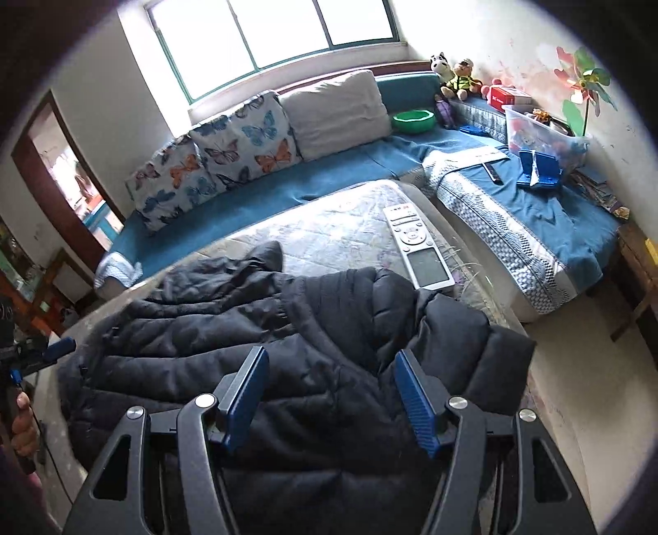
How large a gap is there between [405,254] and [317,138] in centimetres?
122.9

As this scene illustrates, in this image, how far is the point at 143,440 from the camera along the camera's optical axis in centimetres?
4.8

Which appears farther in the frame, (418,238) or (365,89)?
(365,89)

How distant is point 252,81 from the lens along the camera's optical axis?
4.596 feet

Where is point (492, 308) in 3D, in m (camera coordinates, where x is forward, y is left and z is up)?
(0.229, -0.171, -0.026)

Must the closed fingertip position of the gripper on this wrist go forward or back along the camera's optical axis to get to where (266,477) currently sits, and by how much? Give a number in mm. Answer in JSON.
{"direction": "back", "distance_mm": 27}

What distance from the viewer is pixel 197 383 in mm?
143

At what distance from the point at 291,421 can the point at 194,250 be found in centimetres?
105.5

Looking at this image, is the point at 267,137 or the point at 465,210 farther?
the point at 267,137

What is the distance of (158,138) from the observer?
1.13 m

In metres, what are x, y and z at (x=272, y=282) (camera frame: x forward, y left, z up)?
(0.190, 0.046, 0.001)

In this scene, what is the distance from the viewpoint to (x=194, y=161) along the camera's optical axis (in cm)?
116.7

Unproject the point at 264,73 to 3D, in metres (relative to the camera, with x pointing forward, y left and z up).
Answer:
(1.380, 0.516, 1.607)

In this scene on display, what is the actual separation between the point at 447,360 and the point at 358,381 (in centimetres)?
5.2

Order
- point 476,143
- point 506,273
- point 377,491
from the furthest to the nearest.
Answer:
1. point 476,143
2. point 506,273
3. point 377,491

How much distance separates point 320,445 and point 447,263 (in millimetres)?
241

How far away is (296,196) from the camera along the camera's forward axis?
3.405 feet

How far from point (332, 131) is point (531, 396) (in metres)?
1.43

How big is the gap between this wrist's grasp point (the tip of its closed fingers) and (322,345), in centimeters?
2.3

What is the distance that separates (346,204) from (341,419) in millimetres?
337

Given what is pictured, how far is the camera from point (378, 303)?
0.543 feet

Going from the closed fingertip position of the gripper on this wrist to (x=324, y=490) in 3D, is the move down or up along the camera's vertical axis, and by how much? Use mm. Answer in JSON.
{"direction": "down", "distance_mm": 66}

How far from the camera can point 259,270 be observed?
0.680ft

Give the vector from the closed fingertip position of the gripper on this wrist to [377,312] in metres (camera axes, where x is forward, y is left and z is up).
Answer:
(0.032, -0.028, 0.018)

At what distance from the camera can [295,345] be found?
0.502 feet

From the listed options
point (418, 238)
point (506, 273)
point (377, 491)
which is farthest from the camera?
point (506, 273)

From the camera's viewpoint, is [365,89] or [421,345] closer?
[421,345]
